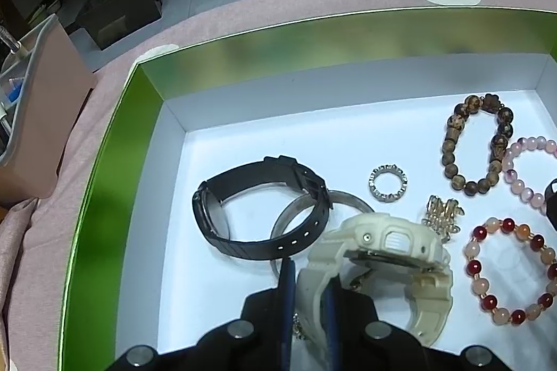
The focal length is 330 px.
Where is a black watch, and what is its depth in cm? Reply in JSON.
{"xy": [281, 169], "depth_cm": 17.7}
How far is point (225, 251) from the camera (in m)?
0.163
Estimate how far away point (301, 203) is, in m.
0.183
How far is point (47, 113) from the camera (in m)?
0.238
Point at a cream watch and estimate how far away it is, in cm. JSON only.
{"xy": [402, 250], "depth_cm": 10.7}
